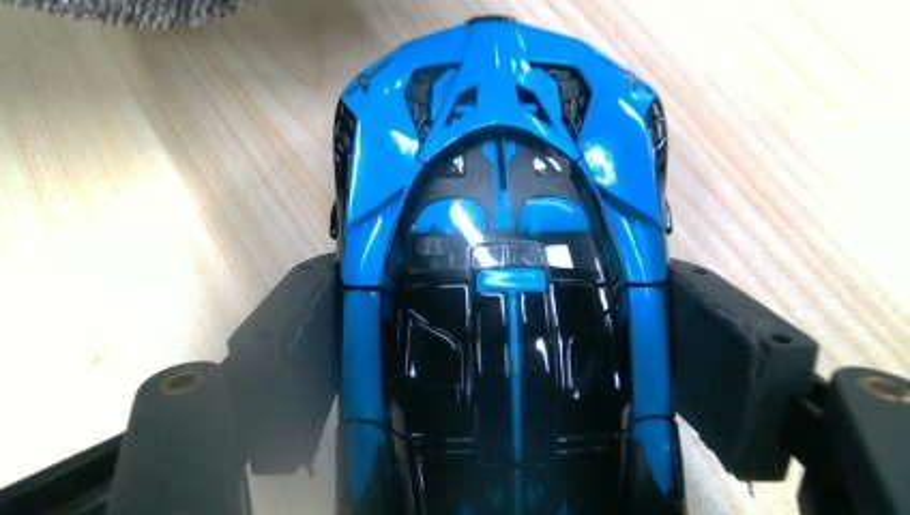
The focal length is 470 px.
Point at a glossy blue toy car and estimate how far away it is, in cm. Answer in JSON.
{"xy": [501, 215], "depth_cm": 7.8}
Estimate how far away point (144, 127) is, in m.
0.139
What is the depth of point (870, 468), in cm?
4.8
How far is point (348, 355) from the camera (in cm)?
7.7
